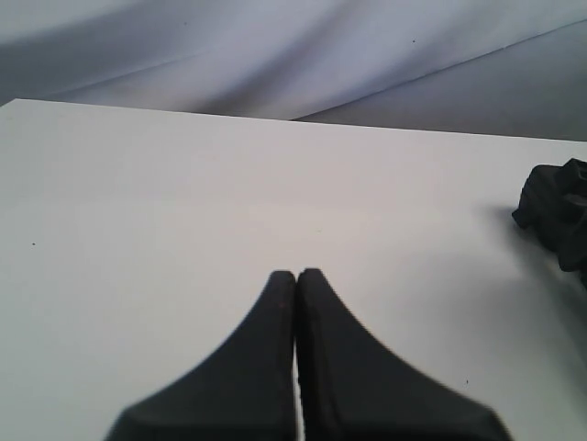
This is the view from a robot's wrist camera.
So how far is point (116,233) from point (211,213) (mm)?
93 mm
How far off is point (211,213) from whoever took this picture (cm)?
47 cm
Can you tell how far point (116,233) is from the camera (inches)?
17 in
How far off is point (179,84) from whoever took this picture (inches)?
36 in
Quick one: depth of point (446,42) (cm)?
86 cm
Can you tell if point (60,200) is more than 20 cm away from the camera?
Yes
